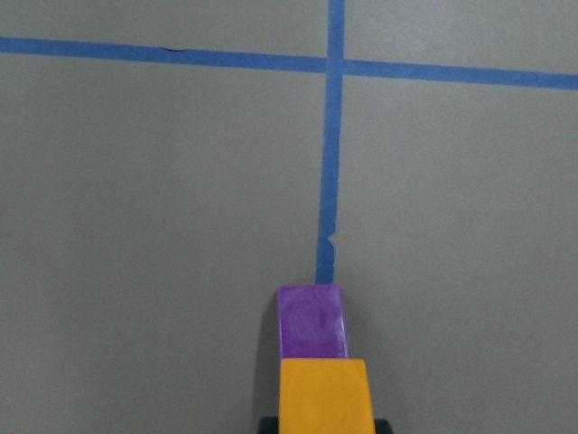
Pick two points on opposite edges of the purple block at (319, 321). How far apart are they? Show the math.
Actual size: about 3.0 cm
Edge pixels: (278, 324), (343, 320)
Size in the image = sqrt((343 - 278)^2 + (324 - 320)^2) = 65 px
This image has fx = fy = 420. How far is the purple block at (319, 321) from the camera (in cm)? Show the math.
Distance = focal length * actual size / size in the image = 420 * 3.0 / 65 = 19.4 cm
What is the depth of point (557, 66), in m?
0.251
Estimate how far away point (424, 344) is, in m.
0.219
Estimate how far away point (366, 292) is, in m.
0.223
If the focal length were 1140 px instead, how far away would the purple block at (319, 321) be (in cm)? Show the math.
Distance = focal length * actual size / size in the image = 1140 * 3.0 / 65 = 52.6 cm
